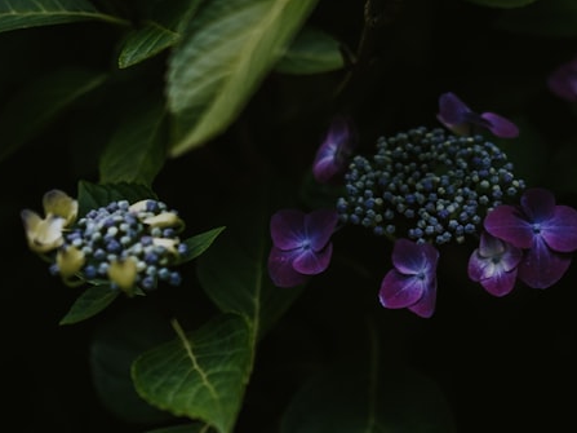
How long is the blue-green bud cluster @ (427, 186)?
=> 7.1 cm
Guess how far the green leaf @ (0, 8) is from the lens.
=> 68.8 cm
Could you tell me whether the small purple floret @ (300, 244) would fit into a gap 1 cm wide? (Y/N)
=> N
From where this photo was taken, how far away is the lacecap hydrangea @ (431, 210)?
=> 65.3 cm
